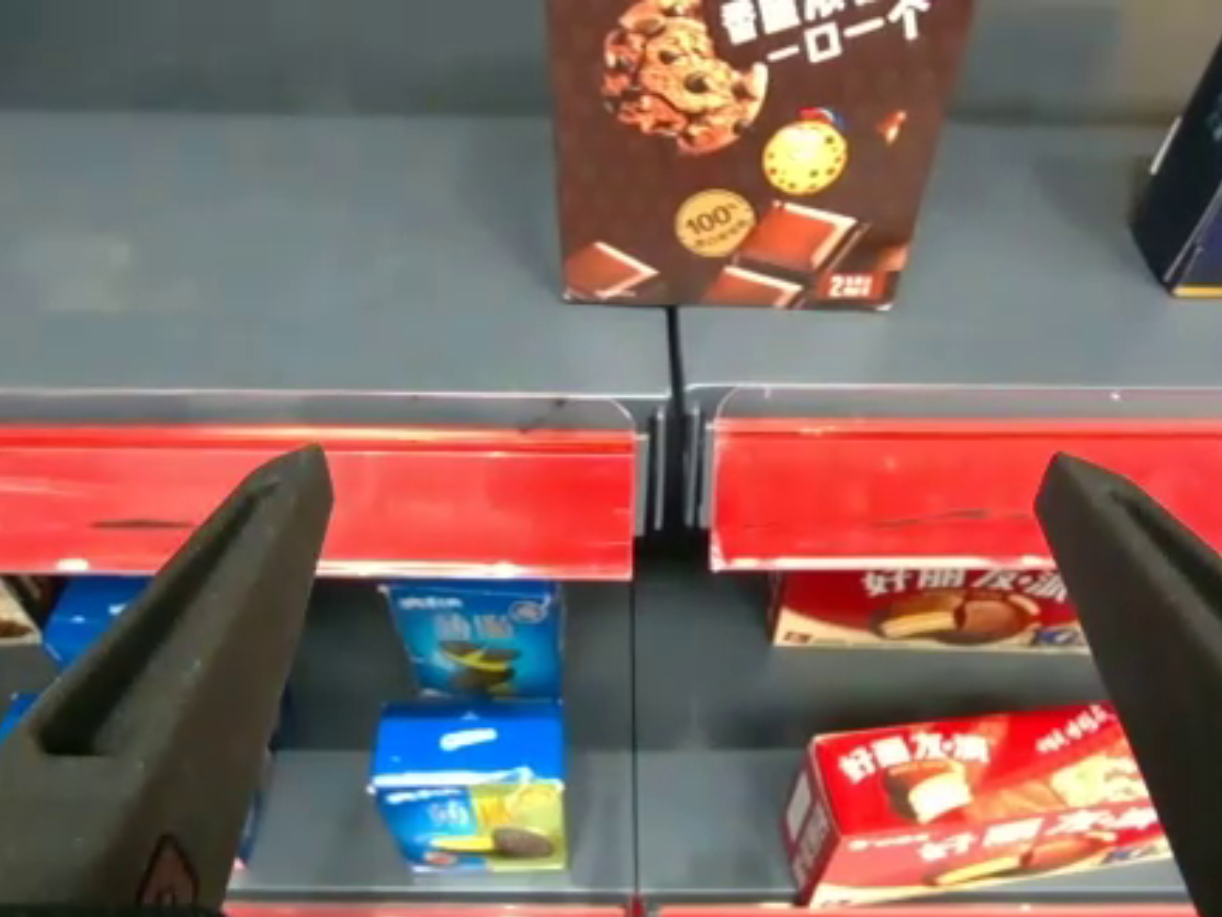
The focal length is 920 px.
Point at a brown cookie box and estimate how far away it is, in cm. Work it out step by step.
Position in the image: (757, 142)
Endpoints: (557, 155), (932, 155)
Size in pixels = 932 − 557 = 375 px
Physical size ≈ 9.0 cm
Distance from the camera = focal length × physical size ÷ size in pixels = 920 × 9.0 ÷ 375 = 22.1 cm
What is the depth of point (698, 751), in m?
0.59
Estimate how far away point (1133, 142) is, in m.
0.30
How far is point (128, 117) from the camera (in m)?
0.31
